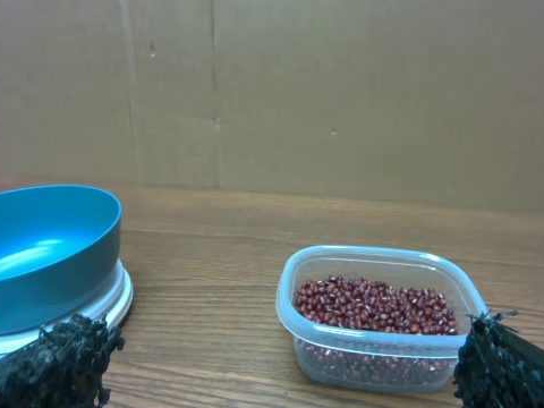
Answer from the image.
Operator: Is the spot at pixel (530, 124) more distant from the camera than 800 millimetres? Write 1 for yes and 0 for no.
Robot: 0
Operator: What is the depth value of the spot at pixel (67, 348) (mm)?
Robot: It's 79 millimetres away.
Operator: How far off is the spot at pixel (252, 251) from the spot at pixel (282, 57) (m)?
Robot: Approximately 0.294 metres.
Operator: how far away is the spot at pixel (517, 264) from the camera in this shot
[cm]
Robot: 44.5 centimetres from the camera.
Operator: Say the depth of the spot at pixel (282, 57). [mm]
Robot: Maybe 550 millimetres.
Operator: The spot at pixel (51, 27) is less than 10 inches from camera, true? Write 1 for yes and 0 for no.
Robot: 0
